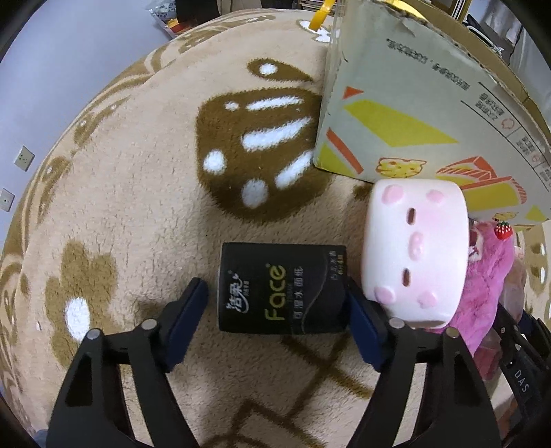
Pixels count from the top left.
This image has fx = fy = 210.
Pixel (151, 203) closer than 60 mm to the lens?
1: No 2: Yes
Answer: 1
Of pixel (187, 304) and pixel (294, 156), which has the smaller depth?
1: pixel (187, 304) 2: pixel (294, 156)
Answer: 1
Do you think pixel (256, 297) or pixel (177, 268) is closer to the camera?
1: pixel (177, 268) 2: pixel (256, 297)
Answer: 2
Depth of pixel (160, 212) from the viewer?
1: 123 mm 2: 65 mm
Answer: 1
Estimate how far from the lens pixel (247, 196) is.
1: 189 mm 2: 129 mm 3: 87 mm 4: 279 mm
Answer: 2
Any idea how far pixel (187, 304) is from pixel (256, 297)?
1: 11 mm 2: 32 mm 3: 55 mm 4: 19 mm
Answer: 2
